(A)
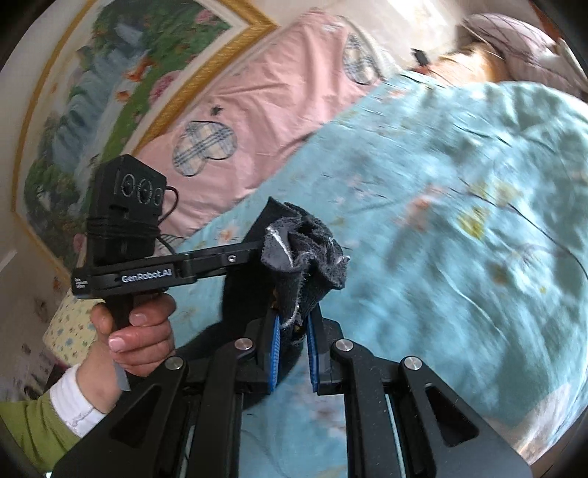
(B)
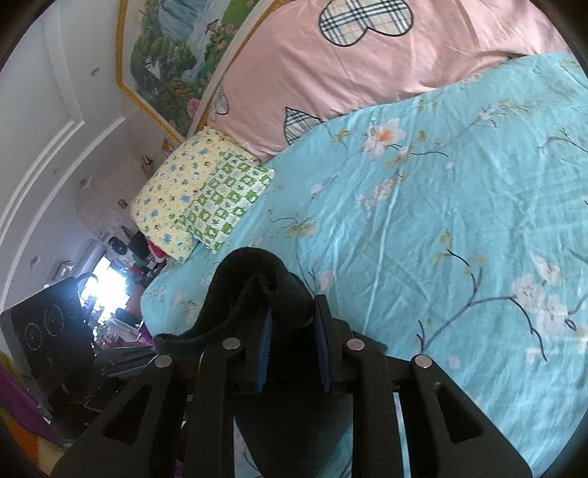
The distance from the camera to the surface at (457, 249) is 145 millimetres.
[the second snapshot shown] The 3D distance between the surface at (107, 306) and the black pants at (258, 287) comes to 5167 millimetres.
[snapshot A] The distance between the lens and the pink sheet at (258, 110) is 580 millimetres.
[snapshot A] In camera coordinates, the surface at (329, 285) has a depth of 98 millimetres.
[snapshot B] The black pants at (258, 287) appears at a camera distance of 112 millimetres.
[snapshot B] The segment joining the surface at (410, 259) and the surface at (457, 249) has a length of 45 millimetres.
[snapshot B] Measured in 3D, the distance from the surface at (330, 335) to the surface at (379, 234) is 182 millimetres.
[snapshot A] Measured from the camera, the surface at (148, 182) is 172 millimetres away.
